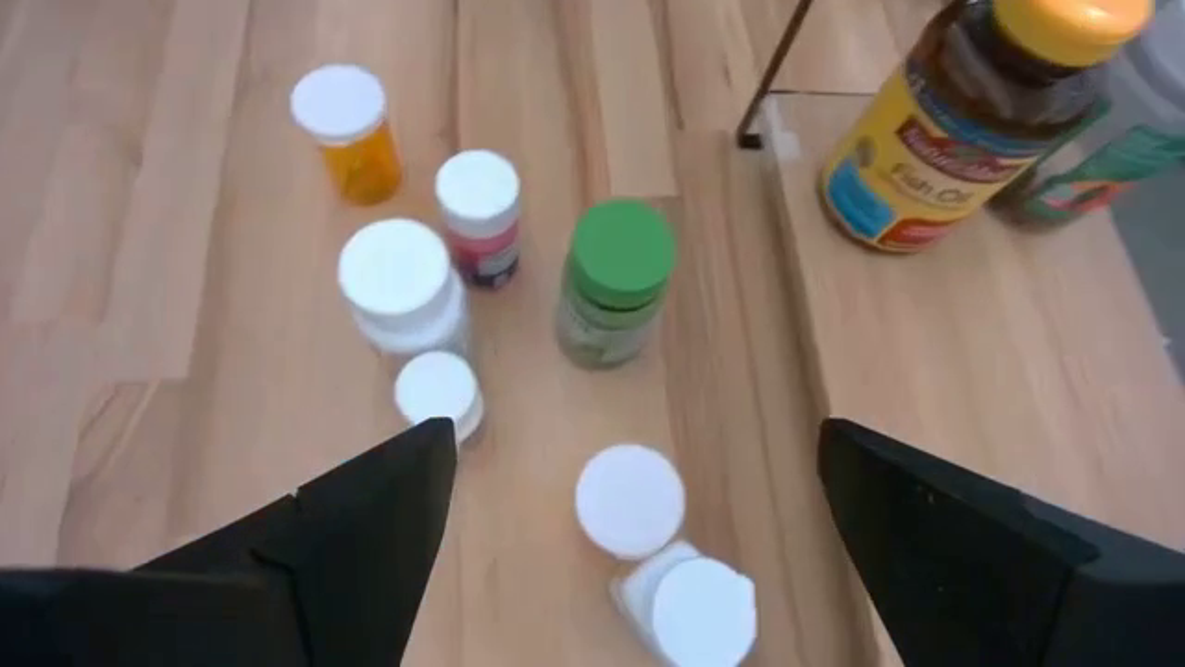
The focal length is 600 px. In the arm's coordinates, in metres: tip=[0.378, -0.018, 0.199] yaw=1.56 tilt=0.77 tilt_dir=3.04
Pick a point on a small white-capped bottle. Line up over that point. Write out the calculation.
Small white-capped bottle: at (397, 276)
Spot straight below the gripper: (586, 526)
Gap right in the image ≈ -0.078 m
Gap up in the image ≈ 0.089 m
Image right, in the arm's axes = (cos(yaw), sin(yaw)) = (cos(1.56), sin(1.56)) = (0.011, 1.000)
Image up, in the arm's axes = (-sin(yaw), cos(yaw)) = (-1.000, 0.011)
Move = gap right × image right + gap up × image up = -0.078 × (0.011, 1.000) + 0.089 × (-1.000, 0.011) = (-0.090, -0.077) m
New position = tip + move = (0.378, -0.018) + (-0.090, -0.077) = (0.288, -0.095) m
Distance to move = √((-0.090)² + (-0.077)²) = 0.118 m
Lined up before moving (within 0.02 m)? 0.118 ≥ 0.02, so no
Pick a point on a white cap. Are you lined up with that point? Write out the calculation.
White cap: at (632, 484)
Spot straight below the gripper: (586, 526)
Gap right in the image ≈ 0.019 m
Gap up in the image ≈ 0.016 m
Image right, in the arm's axes = (cos(yaw), sin(yaw)) = (cos(1.56), sin(1.56)) = (0.011, 1.000)
Image up, in the arm's axes = (-sin(yaw), cos(yaw)) = (-1.000, 0.011)
Move = gap right × image right + gap up × image up = 0.019 × (0.011, 1.000) + 0.016 × (-1.000, 0.011) = (-0.016, 0.019) m
New position = tip + move = (0.378, -0.018) + (-0.016, 0.019) = (0.362, 0.001) m
Distance to move = √((-0.016)² + 0.019²) = 0.025 m
Lined up (within 0.02 m)? 0.025 ≥ 0.02, so no
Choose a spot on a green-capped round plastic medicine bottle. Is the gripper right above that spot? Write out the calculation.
Green-capped round plastic medicine bottle: at (619, 267)
Spot straight below the gripper: (586, 526)
Gap right in the image ≈ 0.010 m
Gap up in the image ≈ 0.098 m
Image right, in the arm's axes = (cos(yaw), sin(yaw)) = (cos(1.56), sin(1.56)) = (0.011, 1.000)
Image up, in the arm's axes = (-sin(yaw), cos(yaw)) = (-1.000, 0.011)
Move = gap right × image right + gap up × image up = 0.010 × (0.011, 1.000) + 0.098 × (-1.000, 0.011) = (-0.098, 0.011) m
New position = tip + move = (0.378, -0.018) + (-0.098, 0.011) = (0.280, -0.007) m
Distance to move = √((-0.098)² + 0.011²) = 0.099 m
Lined up (within 0.02 m)? 0.099 ≥ 0.02, so no
